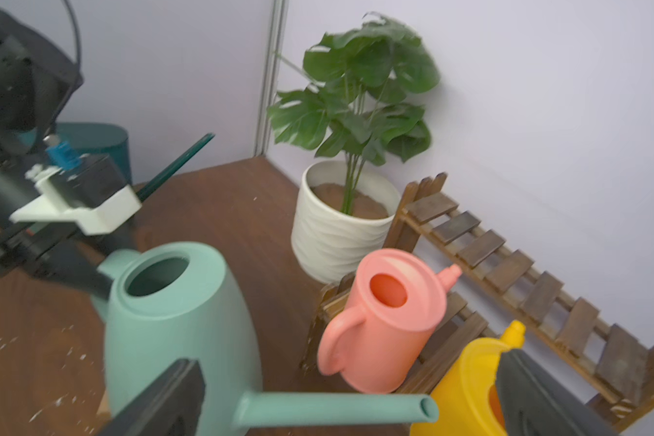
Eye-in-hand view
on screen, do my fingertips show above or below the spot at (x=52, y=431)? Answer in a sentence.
The fingertips appear above the spot at (x=52, y=431) in the image.
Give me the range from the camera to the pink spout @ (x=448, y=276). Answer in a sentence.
The estimated depth of the pink spout @ (x=448, y=276) from the camera is 38.8cm.
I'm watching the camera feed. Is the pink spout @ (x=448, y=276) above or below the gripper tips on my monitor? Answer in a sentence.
The pink spout @ (x=448, y=276) appears above the gripper tips in the picture.
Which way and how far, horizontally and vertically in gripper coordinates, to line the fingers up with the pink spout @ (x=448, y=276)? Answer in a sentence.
Aligning the claw with the pink spout @ (x=448, y=276) in the tool frame takes 12.6cm right and 17.4cm down.
